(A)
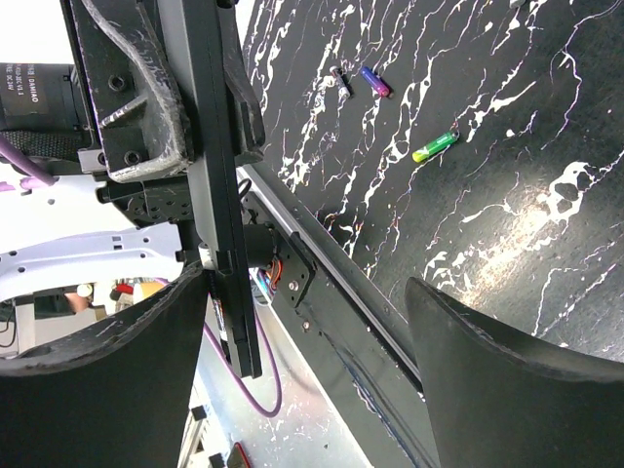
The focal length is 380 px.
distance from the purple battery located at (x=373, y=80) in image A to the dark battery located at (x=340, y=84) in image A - 5.2 cm
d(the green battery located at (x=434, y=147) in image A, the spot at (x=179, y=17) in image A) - 28.2 cm
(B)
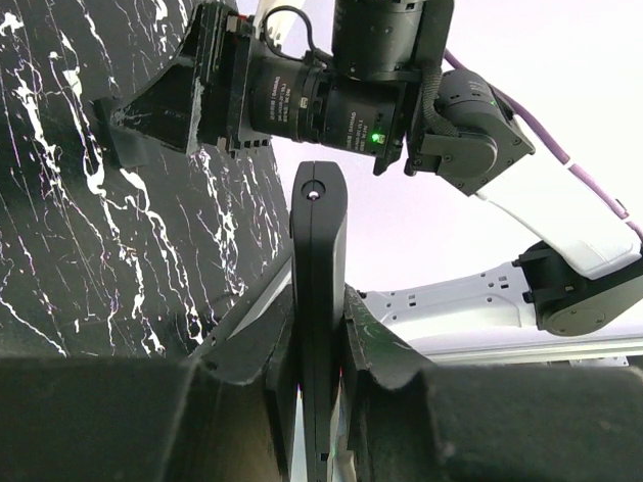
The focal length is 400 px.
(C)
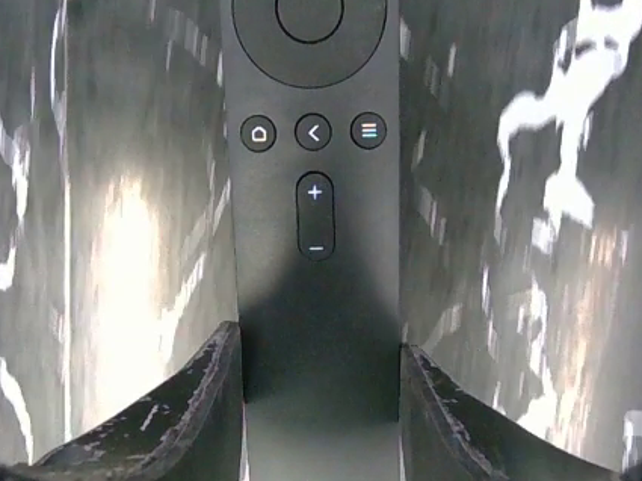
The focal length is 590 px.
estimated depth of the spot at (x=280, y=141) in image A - 54.6 cm
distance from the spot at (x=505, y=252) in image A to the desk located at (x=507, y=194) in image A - 4.6 cm
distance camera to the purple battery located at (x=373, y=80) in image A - 39.1 cm
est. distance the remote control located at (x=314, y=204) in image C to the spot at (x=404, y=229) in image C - 3.0 cm
